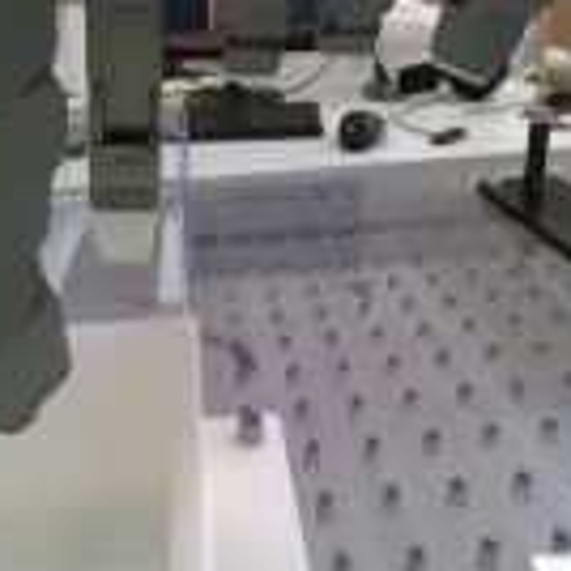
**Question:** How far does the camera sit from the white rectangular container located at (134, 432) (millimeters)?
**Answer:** about 186 mm

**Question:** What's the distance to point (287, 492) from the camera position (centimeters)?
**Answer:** about 20.1 cm

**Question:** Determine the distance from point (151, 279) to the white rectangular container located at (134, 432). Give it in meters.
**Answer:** about 0.149 m

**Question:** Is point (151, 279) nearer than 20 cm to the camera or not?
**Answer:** no

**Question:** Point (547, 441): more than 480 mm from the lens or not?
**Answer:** no

